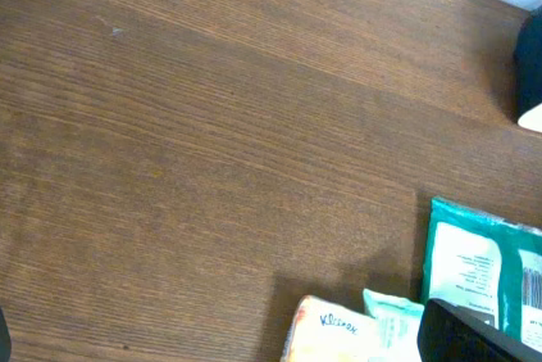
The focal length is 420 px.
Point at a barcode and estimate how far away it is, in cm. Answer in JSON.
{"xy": [538, 290], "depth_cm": 34.3}
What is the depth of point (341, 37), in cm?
37.7
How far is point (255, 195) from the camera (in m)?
0.323
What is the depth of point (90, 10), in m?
0.327
